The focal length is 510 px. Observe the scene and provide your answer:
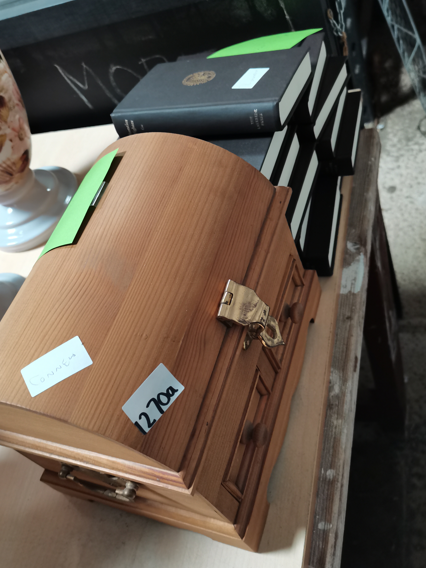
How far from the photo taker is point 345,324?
77 cm

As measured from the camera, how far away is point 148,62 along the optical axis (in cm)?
118

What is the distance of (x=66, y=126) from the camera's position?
1435 millimetres

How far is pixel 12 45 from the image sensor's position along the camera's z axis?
47.2 inches

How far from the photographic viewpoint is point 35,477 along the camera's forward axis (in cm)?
69

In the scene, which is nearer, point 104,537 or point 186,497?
point 186,497

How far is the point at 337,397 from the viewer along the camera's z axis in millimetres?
690

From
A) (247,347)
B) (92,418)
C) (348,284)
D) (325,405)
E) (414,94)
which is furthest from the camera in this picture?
(414,94)

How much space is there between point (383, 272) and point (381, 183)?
28.5 inches

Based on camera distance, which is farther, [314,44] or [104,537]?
[314,44]

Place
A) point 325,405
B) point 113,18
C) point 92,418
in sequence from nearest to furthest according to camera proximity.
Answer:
point 92,418 → point 325,405 → point 113,18

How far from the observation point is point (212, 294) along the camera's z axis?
0.54 metres

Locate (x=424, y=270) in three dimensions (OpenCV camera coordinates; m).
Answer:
(0.61, -0.04, 1.49)

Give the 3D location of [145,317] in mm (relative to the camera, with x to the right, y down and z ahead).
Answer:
(-66, 33, 497)

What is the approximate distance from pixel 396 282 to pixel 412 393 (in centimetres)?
29

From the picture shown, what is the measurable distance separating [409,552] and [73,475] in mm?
868

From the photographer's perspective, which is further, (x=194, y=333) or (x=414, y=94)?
(x=414, y=94)

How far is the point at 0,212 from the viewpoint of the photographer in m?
0.92

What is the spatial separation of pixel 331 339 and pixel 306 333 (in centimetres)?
4

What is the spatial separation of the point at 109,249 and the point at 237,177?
182 mm

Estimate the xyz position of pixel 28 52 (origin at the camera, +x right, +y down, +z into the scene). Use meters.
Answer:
(-0.44, -0.56, 1.22)

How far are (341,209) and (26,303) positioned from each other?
0.58m

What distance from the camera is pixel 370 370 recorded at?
1402mm
